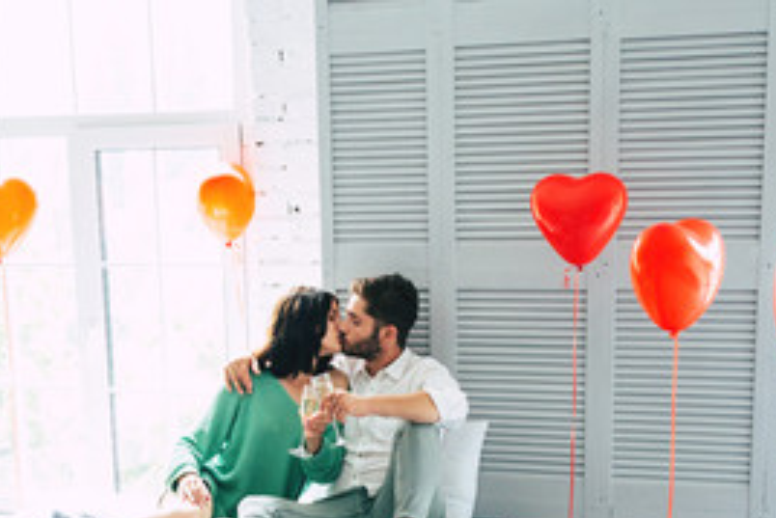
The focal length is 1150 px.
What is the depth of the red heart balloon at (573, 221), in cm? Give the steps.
Endpoints: (529, 203), (628, 203)
Actual span ≈ 27.1 cm
Apparent span = 628 - 529 = 99 px
Distance = focal length * actual span / apparent span = 1150 * 27.1 / 99 = 314.8 cm
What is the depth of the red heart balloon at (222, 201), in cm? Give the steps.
Endpoints: (233, 165), (233, 246)
Actual span ≈ 26.6 cm
Apparent span = 246 - 165 = 81 px
Distance = focal length * actual span / apparent span = 1150 * 26.6 / 81 = 377.7 cm
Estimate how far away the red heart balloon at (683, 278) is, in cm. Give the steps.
Endpoints: (676, 220), (676, 336)
Actual span ≈ 28.8 cm
Apparent span = 336 - 220 = 116 px
Distance = focal length * actual span / apparent span = 1150 * 28.8 / 116 = 285.5 cm
